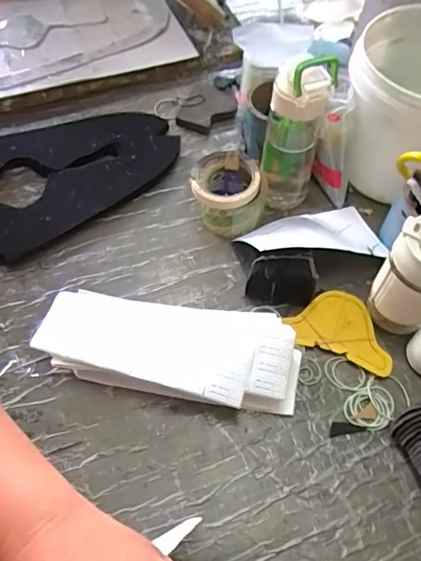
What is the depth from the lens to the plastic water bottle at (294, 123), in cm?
63.7
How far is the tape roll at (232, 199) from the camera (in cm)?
68.1
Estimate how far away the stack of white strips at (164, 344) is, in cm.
57.7
